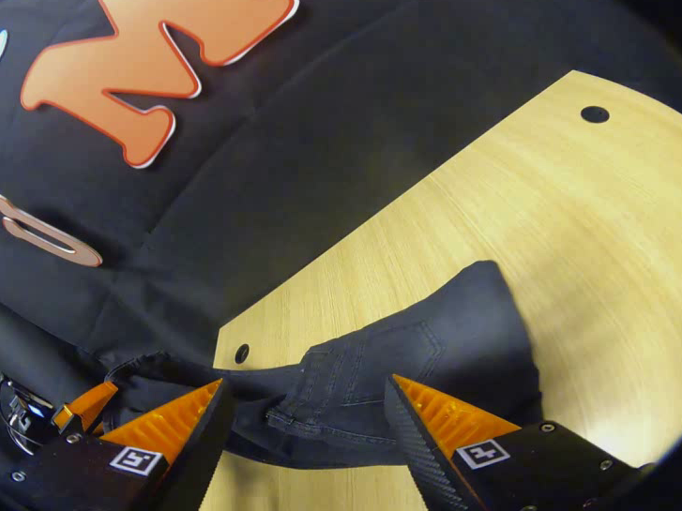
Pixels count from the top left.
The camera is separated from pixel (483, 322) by 26.6 cm.
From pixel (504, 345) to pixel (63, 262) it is 78.2 cm.
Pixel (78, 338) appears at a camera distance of 60.5 cm.
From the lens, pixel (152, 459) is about 5.6 cm away.
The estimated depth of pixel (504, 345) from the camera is 24.2 cm.
